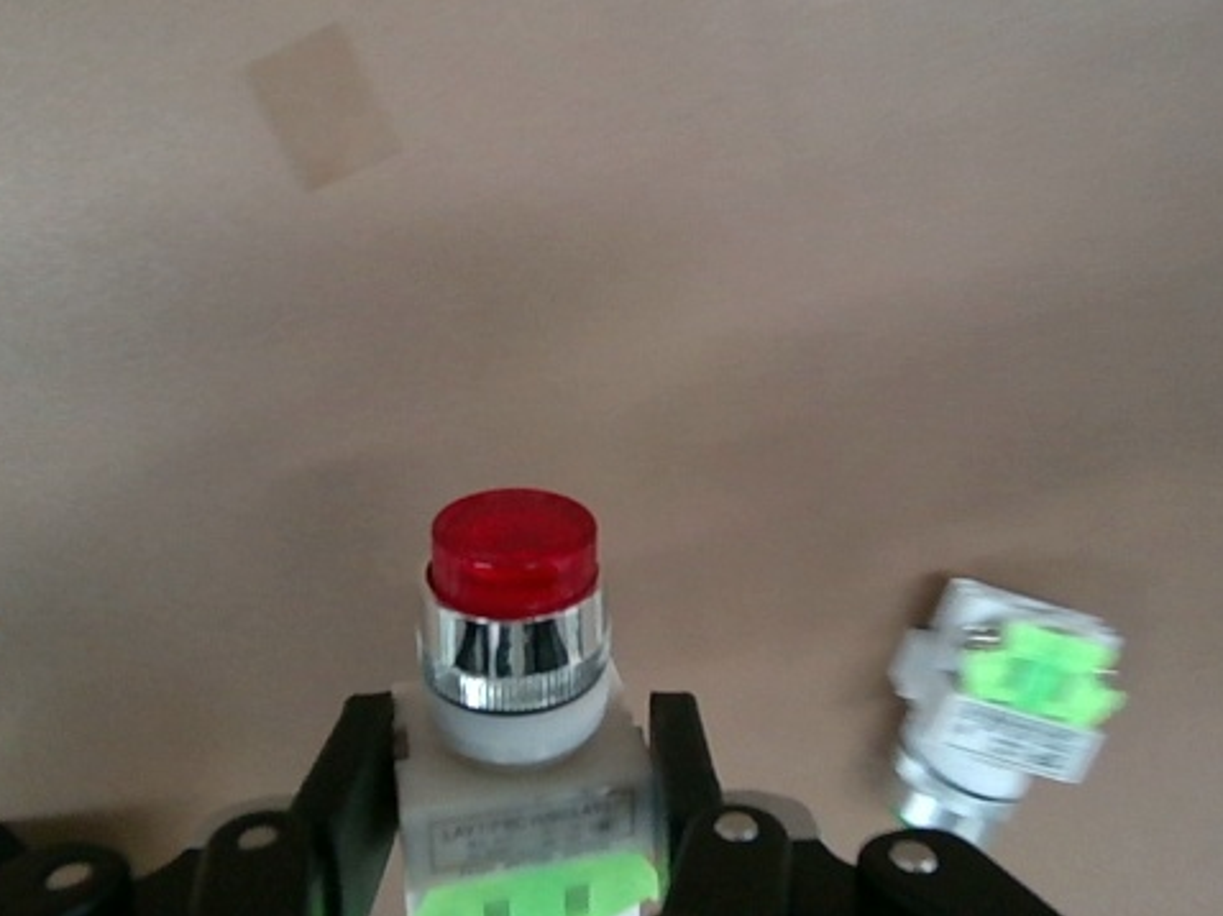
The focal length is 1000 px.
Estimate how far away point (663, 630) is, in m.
0.247
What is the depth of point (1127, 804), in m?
0.261
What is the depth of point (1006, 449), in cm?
23.4
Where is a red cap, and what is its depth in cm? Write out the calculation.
Location: (512, 553)
Opposite edges: (433, 555), (594, 555)
Size in pixels = 594 - 433 = 161 px
Real size ≈ 2.2 cm
Depth = focal length · real size / size in pixels = 1000 · 2.2 / 161 = 13.7 cm
